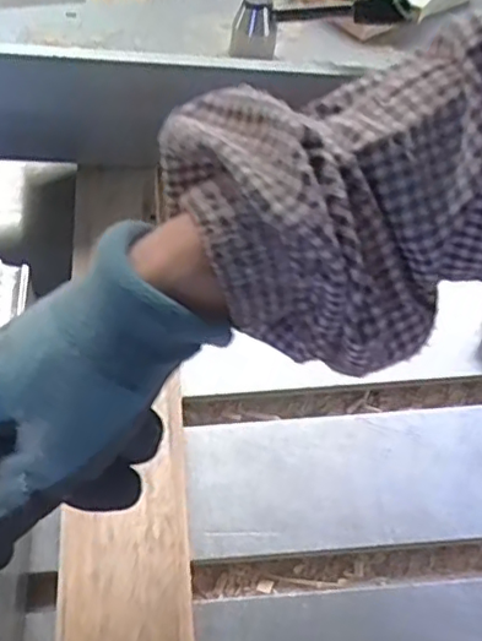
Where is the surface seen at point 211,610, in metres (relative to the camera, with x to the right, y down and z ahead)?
(-0.015, 0.149, 0.341)

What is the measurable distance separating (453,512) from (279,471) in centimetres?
9.9

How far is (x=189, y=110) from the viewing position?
0.850ft

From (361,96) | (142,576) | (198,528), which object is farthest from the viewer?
(198,528)

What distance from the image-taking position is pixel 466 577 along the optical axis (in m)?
0.36

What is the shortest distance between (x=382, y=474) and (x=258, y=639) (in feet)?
0.40

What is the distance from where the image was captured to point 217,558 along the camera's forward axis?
361mm

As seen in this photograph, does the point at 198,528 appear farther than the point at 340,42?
No

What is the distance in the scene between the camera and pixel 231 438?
0.41m

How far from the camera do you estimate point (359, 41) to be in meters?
0.58

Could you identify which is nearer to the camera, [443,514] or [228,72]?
[443,514]

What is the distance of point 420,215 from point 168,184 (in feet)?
0.33

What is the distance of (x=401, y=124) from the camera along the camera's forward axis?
0.24 metres

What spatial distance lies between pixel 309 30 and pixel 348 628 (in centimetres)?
44.6

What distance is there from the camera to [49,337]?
0.753 ft

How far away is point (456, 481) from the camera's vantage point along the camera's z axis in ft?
1.31

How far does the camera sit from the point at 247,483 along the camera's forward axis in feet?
1.28

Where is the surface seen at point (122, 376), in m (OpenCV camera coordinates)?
(-0.039, 0.019, 0.226)

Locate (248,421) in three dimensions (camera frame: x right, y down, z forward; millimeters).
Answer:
(4, 64, 437)

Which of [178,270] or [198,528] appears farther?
[198,528]

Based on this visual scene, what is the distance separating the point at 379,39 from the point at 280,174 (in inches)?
15.65

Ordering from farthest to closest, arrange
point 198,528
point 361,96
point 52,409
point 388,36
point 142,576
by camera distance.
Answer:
point 388,36 → point 198,528 → point 142,576 → point 361,96 → point 52,409

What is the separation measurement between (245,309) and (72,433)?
0.07m
